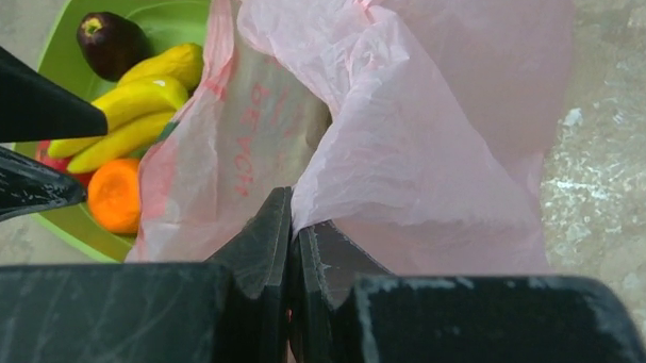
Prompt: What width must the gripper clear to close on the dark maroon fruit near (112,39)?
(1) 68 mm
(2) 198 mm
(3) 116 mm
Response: 1

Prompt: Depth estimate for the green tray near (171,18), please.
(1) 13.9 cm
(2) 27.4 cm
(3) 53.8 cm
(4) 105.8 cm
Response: 3

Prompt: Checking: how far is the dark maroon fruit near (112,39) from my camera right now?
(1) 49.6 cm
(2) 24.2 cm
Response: 1

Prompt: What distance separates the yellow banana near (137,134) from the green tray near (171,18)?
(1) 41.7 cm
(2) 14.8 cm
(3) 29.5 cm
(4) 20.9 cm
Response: 2

